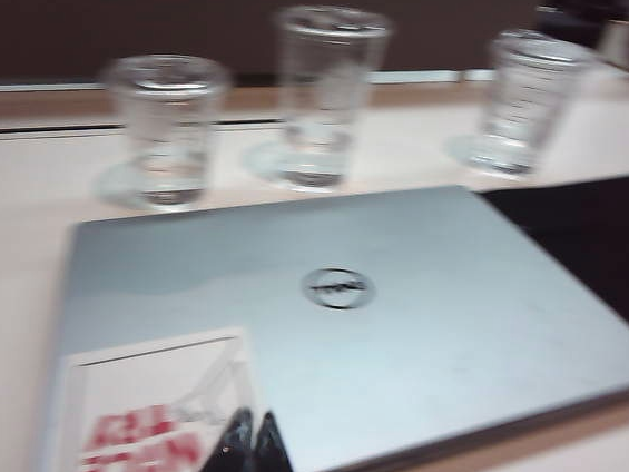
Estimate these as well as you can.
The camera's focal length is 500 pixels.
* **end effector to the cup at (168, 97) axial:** 30 cm
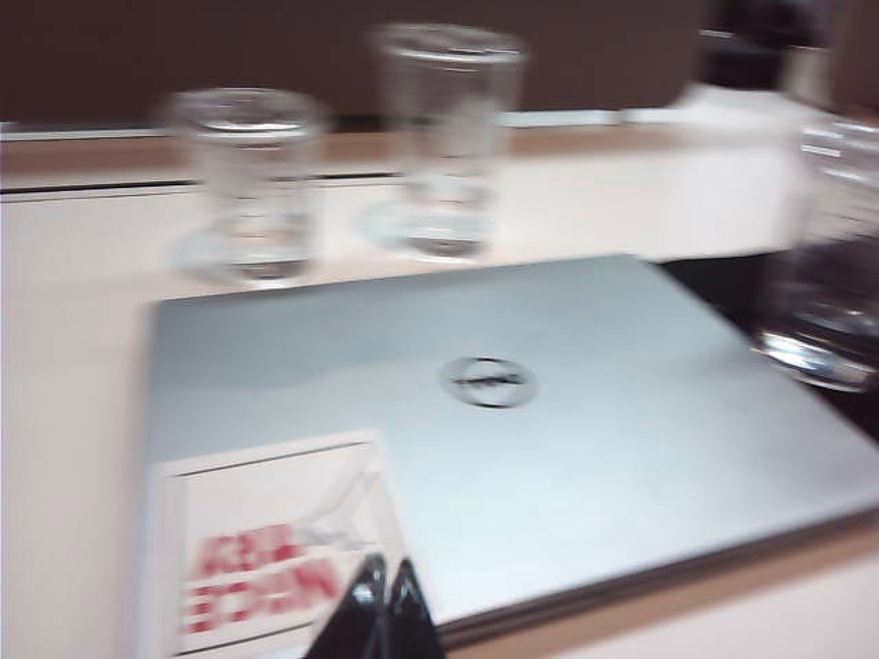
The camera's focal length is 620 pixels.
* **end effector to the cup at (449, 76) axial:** 35 cm
